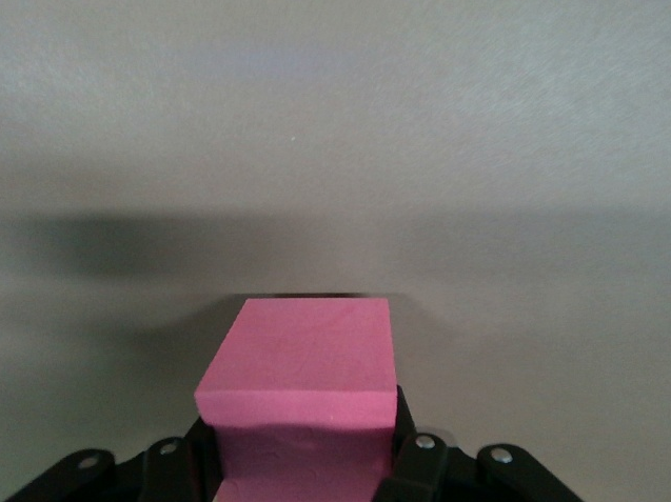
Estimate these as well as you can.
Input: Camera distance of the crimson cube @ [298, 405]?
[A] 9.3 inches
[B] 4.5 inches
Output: B
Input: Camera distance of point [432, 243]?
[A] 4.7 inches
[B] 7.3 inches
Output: B
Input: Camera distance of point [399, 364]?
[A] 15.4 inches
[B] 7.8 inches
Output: B
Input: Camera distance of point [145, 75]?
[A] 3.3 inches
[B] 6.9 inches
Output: B
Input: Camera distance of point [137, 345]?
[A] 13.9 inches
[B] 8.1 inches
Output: B
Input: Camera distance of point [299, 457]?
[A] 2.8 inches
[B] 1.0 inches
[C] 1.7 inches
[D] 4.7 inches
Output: D
